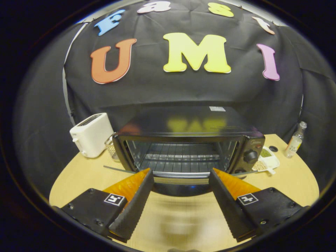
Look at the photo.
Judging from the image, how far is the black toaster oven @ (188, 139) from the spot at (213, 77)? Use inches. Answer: distance from the black toaster oven @ (188, 139) to the spot at (213, 77) is roughly 18.8 inches
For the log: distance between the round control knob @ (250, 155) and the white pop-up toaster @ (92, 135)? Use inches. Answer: Measured point to point, the round control knob @ (250, 155) and the white pop-up toaster @ (92, 135) are 21.8 inches apart.
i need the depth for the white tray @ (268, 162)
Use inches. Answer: Seen from the camera, the white tray @ (268, 162) lies at a depth of 10.8 inches.
